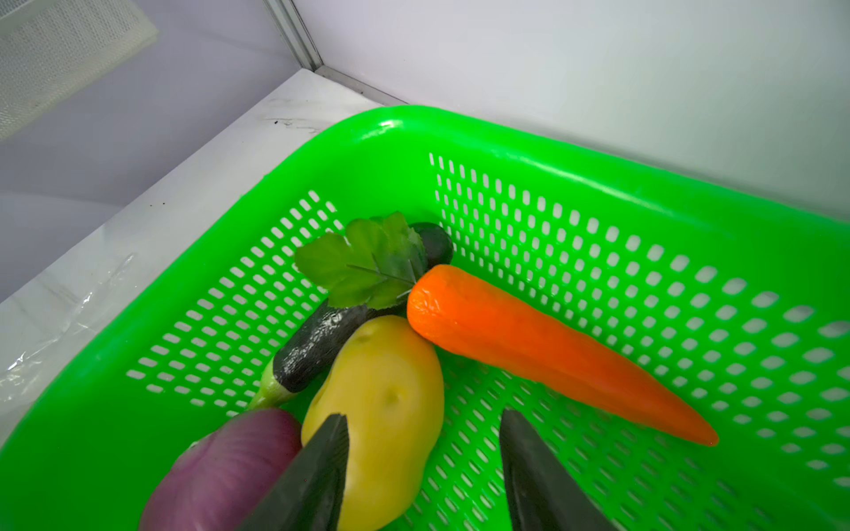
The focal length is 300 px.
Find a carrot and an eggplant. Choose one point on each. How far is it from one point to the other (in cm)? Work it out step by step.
Carrot: at (476, 321), depth ≈ 14.4 cm
Eggplant: at (308, 352), depth ≈ 18.4 cm
Difference across the image ≈ 10.0 cm
Depth difference = 18.4 - 14.4 = 4.0 cm
Straight-line distance = √(difference across the image² + depth difference²) = √(10.0² + 4.0²) = 10.8 cm
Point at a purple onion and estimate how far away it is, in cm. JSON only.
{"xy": [226, 472], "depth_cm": 12.7}
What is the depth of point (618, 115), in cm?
18.3
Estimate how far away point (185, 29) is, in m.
0.414
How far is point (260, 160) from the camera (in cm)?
38.3
